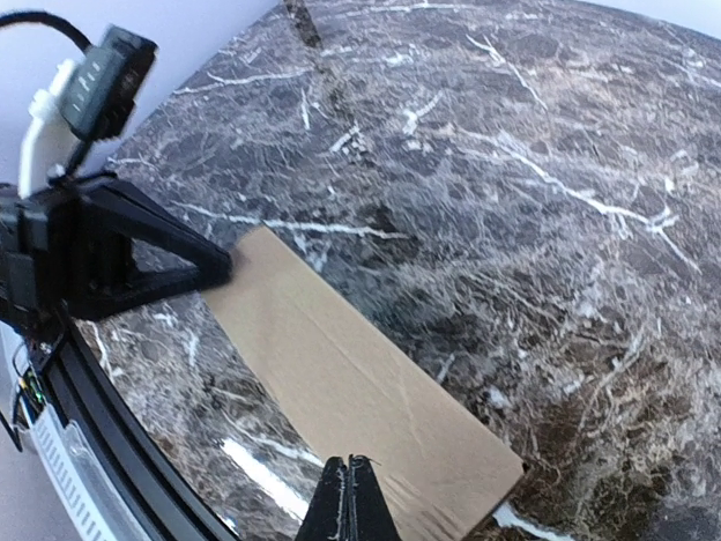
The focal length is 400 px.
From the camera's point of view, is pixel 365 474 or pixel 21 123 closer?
pixel 365 474

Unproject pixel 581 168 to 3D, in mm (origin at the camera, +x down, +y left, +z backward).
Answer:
(-81, -176, -275)

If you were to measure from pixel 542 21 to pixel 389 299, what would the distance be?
0.413 metres

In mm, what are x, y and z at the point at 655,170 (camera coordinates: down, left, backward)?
(-80, -239, -252)

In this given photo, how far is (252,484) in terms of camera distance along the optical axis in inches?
8.91

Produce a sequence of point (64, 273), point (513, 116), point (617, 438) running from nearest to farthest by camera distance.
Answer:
point (64, 273), point (617, 438), point (513, 116)

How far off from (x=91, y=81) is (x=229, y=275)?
0.378ft

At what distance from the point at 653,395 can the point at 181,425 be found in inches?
12.64

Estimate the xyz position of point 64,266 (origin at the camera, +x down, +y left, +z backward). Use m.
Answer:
(-0.002, 0.140, -0.151)

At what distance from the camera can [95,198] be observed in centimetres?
15.2

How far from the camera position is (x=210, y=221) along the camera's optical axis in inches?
14.43

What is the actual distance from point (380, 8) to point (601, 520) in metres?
0.653

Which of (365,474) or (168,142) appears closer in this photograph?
(365,474)

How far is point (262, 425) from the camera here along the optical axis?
246 millimetres

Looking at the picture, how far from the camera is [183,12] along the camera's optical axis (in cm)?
57.2

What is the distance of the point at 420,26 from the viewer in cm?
45.4

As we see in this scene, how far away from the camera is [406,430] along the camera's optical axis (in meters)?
0.139

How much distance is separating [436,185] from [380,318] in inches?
4.66

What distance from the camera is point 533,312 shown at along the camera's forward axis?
23.3 cm

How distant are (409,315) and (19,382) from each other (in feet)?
1.464

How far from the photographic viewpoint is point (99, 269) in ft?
0.545

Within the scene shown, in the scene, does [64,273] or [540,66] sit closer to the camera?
[64,273]

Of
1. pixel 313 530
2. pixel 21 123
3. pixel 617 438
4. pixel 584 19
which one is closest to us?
pixel 313 530
